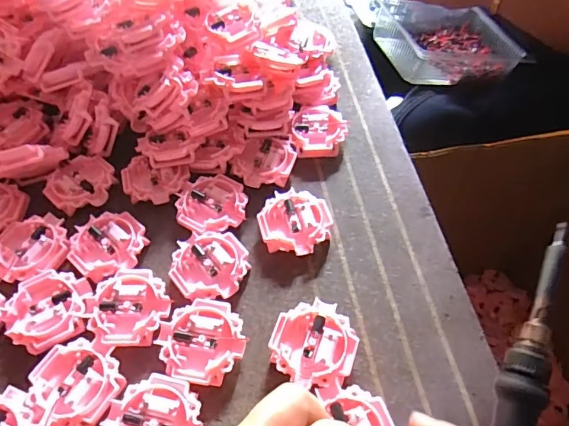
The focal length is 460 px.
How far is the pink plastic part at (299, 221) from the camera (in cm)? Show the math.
Edge pixels: (257, 221), (333, 221)
Actual size ≈ 5.7 cm
Size in the image = 333 - 257 = 76 px
Distance from the camera = focal length · actual size / size in the image = 460 · 5.7 / 76 = 34.5 cm
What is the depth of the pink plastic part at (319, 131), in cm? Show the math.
Edge pixels: (290, 131), (347, 131)
Actual size ≈ 5.0 cm
Size in the image = 347 - 290 = 57 px
Distance from the camera = focal length · actual size / size in the image = 460 · 5.0 / 57 = 40.4 cm
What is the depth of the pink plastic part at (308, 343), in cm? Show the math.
Edge pixels: (268, 342), (359, 342)
Actual size ≈ 5.8 cm
Size in the image = 359 - 268 = 91 px
Distance from the camera = focal length · actual size / size in the image = 460 · 5.8 / 91 = 29.3 cm
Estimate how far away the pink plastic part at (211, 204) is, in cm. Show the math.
Edge pixels: (175, 203), (247, 203)
Actual size ≈ 5.5 cm
Size in the image = 247 - 175 = 72 px
Distance from the camera = focal length · actual size / size in the image = 460 · 5.5 / 72 = 35.1 cm
